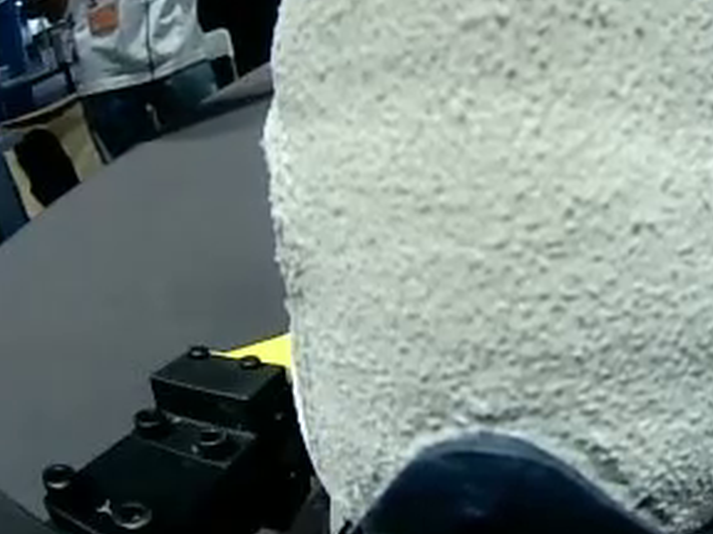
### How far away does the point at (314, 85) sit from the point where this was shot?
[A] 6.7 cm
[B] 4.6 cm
[A]

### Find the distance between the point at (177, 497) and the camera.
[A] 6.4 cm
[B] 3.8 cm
[A]

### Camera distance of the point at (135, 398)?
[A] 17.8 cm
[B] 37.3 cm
[A]

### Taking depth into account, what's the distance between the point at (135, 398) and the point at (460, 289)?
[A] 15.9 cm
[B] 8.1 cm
[A]

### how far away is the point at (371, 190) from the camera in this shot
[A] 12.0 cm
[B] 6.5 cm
[B]

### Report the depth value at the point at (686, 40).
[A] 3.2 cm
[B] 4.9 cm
[B]

